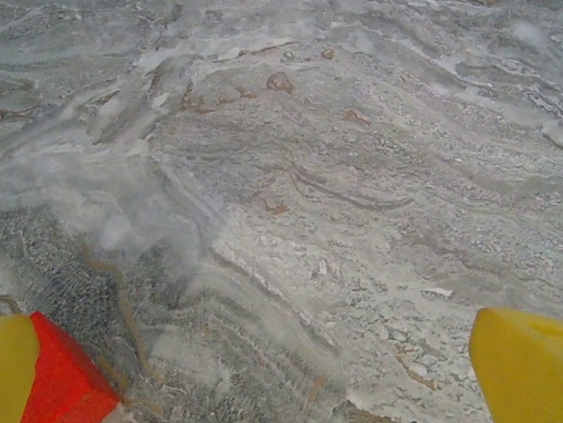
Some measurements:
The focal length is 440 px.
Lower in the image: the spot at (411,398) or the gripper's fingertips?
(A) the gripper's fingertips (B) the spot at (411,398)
B

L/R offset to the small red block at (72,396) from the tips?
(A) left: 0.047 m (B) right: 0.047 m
A

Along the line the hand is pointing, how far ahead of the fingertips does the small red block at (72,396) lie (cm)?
0.8 cm

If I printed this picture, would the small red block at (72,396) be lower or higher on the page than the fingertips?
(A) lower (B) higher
A

